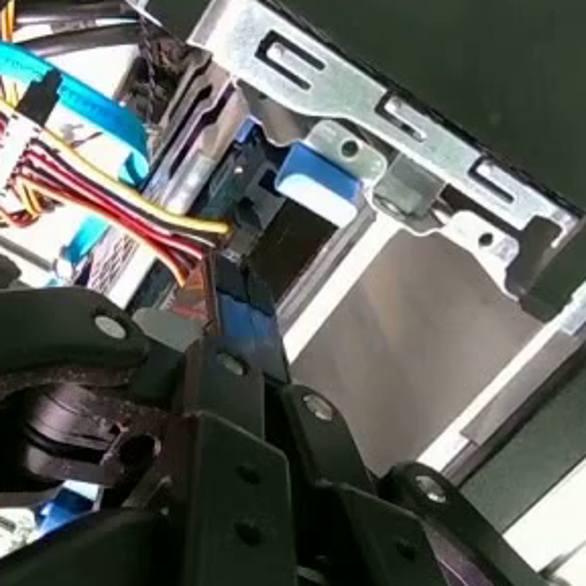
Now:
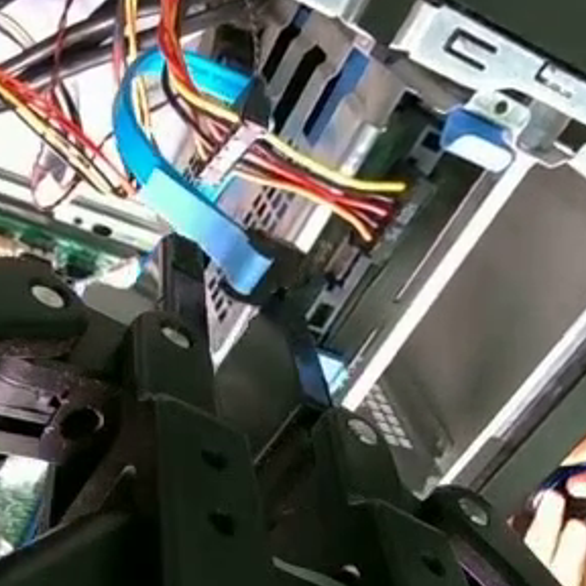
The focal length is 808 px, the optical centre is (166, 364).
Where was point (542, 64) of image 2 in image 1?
[384, 93]
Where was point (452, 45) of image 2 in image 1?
[267, 52]
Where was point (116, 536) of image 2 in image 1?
on the gripper
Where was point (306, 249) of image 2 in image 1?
[127, 294]
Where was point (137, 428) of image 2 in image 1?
on the gripper
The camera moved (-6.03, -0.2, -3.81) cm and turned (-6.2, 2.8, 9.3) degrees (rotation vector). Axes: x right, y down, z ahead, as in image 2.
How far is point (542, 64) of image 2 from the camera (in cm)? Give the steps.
Same point in image 1: (384, 93)
Lens distortion: small
Without the rotation = (384, 93) rotated by (6.2, -2.8, -9.3) degrees = (296, -35)
Disparity in x = 296 - 542 = -246 px
Pixels from centre = 296 - 166 = 130 px
Depth = (focal length * move right - pixels from centre * move ahead) / disparity = (808 * (-6.03) - 130 * (-3.81)) / (-246) = (-4872.24 - (-495.3)) / (-246) = -4376.94 / (-246) = 17.8 cm
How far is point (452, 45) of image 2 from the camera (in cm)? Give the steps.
Same point in image 1: (267, 52)
Lens distortion: small
Without the rotation = (267, 52) rotated by (6.2, -2.8, -9.3) degrees = (170, -61)
Disparity in x = 170 - 452 = -282 px
Pixels from centre = 170 - 166 = 4 px
Depth = (focal length * move right - pixels from centre * move ahead) / disparity = (808 * (-6.03) - 4 * (-3.81)) / (-282) = (-4872.24 - (-15.24)) / (-282) = -4857 / (-282) = 17.2 cm
